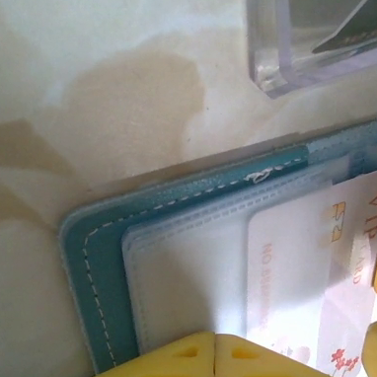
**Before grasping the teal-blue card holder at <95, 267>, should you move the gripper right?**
No

